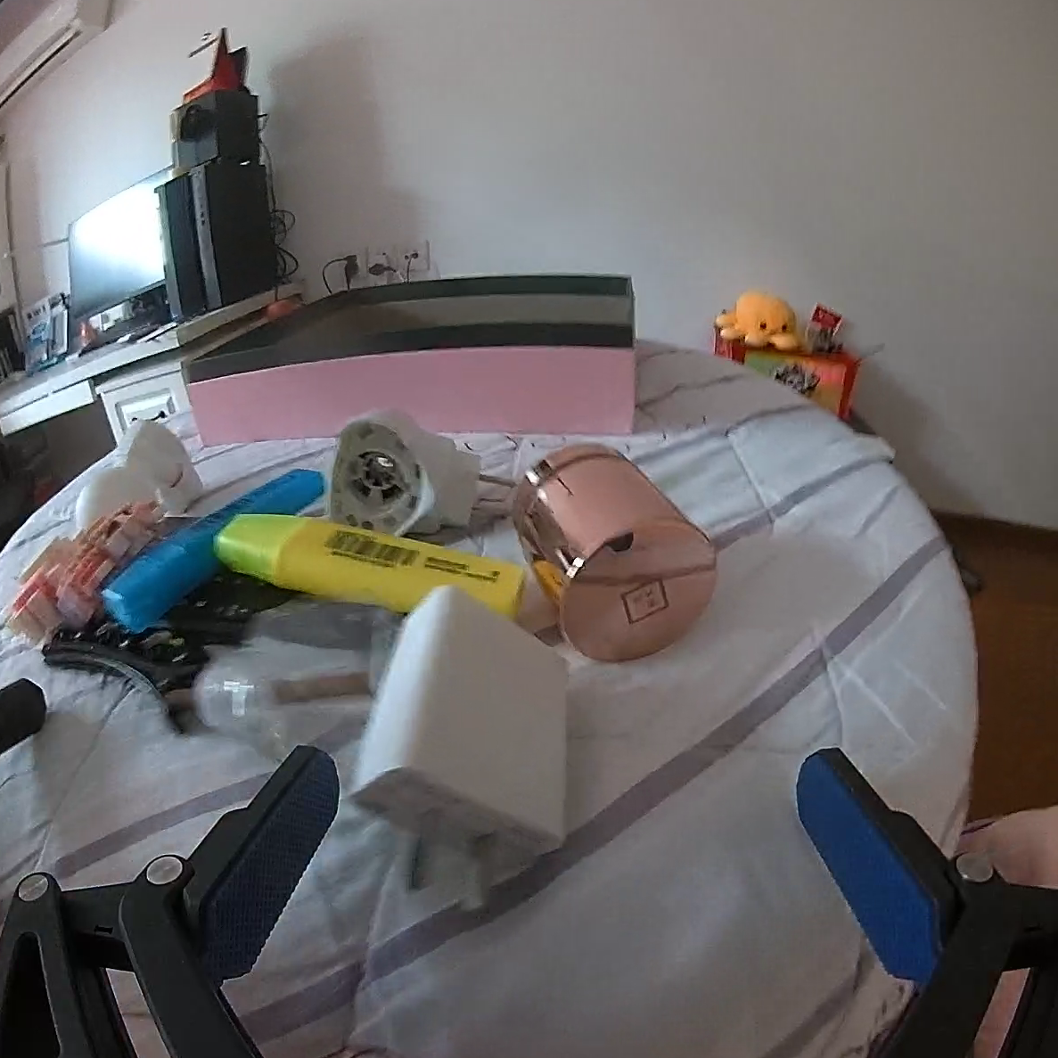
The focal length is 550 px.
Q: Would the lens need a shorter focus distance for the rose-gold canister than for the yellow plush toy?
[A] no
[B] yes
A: [B]
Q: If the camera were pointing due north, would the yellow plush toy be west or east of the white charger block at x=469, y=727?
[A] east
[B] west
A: [A]
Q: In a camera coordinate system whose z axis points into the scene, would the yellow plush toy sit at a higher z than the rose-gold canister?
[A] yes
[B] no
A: [A]
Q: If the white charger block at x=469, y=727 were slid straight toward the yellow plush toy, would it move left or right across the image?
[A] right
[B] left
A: [A]
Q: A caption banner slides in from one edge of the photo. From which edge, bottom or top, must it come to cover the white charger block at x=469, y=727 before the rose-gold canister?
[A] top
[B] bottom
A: [B]
